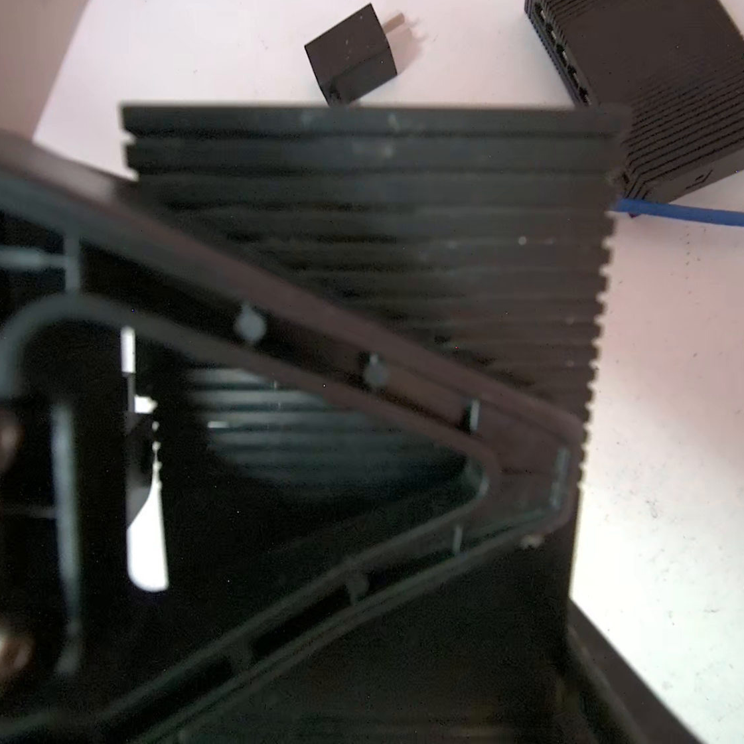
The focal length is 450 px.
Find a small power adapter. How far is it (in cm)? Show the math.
Pixel: (352, 54)
Edge pixels: (316, 79), (386, 37)
Apparent size = sqrt((386 - 316)**2 + (79 - 37)**2) = 82 px
True size ~ 4.8 cm
Depth = focal length * true size / apparent size = 450 * 4.8 / 82 = 26.3 cm
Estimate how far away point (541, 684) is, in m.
0.074
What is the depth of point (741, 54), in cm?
20.6
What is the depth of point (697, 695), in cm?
19.4
